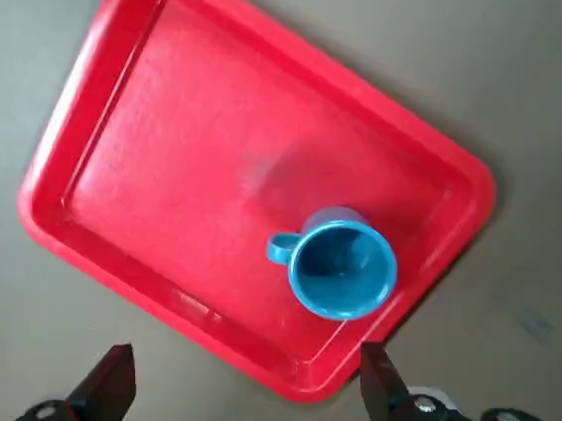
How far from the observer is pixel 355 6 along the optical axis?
29.3 cm

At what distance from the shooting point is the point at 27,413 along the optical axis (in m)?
0.095

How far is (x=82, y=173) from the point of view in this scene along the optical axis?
1.133 feet

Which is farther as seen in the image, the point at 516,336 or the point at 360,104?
the point at 516,336

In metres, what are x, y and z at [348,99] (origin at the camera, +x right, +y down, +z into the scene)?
(0.050, -0.083, 0.290)

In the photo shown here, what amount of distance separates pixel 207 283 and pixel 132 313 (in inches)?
3.42

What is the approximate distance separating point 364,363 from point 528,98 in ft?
0.895

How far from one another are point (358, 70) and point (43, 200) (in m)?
0.294

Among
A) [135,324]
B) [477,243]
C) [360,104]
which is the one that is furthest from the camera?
[135,324]

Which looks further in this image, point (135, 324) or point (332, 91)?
point (135, 324)

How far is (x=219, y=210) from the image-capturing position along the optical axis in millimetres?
343

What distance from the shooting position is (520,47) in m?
0.291

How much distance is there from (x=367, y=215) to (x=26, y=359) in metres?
0.391

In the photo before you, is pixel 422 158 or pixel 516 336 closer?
pixel 422 158

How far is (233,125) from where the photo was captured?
1.061ft

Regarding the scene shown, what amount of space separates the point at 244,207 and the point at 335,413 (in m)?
0.232

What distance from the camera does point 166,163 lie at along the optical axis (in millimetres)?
337

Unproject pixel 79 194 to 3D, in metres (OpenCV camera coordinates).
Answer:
(-0.187, -0.015, 0.351)

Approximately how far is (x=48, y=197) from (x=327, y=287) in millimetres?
259

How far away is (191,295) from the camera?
14.45 inches

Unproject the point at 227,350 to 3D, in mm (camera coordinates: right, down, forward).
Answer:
(-49, 127, 349)

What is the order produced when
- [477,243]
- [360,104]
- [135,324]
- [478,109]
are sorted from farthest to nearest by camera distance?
[135,324] > [477,243] > [478,109] > [360,104]

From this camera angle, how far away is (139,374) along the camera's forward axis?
39.8 centimetres
